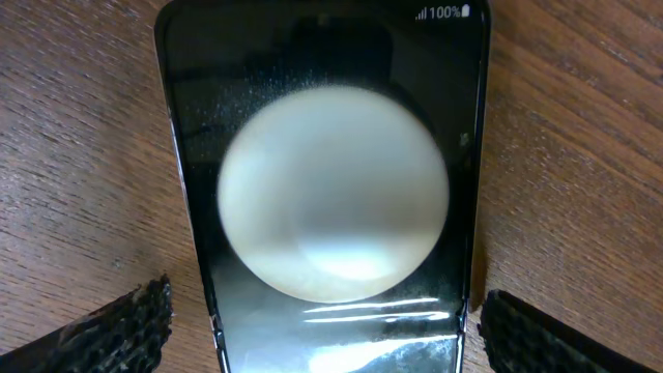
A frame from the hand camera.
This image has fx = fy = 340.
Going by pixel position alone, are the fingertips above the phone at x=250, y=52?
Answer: Nope.
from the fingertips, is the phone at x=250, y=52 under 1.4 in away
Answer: Nope.
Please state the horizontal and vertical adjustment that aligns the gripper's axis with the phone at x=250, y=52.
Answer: Left by 0.7 in; up by 2.6 in.
